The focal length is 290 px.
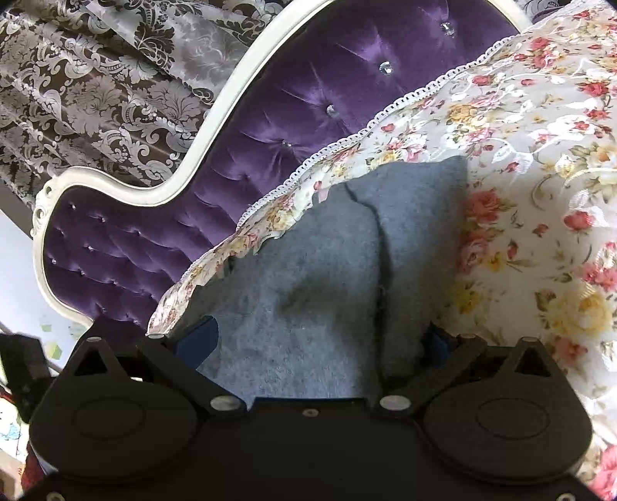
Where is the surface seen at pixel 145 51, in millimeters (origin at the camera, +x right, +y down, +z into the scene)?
(-254, -308, 303)

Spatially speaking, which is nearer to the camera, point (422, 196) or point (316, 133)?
point (422, 196)

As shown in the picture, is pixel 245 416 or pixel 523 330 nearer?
pixel 245 416

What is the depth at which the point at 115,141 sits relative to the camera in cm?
45.6

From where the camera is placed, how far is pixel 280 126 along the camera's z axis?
36.4 cm

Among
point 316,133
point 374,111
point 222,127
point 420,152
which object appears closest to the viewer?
point 420,152

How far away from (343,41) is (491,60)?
0.172 meters

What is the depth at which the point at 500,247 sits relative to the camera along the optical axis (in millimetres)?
116

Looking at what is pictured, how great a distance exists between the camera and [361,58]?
0.282 metres

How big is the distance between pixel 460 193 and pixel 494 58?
0.199m

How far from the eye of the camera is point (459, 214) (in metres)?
0.141

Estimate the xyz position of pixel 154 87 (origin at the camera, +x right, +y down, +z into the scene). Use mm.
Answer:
(-263, -278, 370)

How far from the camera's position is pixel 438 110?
0.705ft

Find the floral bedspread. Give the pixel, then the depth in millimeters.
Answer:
(540,193), 109 millimeters

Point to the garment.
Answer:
[309, 289]

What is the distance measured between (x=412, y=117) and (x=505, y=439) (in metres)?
0.265

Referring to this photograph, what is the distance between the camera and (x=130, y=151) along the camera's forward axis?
1.576ft

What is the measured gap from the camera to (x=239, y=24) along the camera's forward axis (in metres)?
0.279

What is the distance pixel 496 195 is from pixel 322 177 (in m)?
0.200
